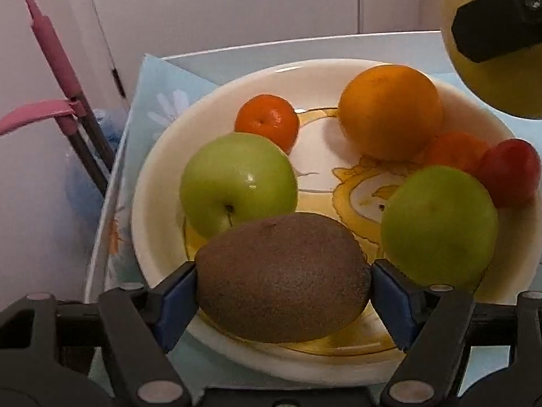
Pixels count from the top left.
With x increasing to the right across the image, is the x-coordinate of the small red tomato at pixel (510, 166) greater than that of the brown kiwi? Yes.
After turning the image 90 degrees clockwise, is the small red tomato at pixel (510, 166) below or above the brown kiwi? Below.
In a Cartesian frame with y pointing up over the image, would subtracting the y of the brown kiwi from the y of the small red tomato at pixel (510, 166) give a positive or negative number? Positive.
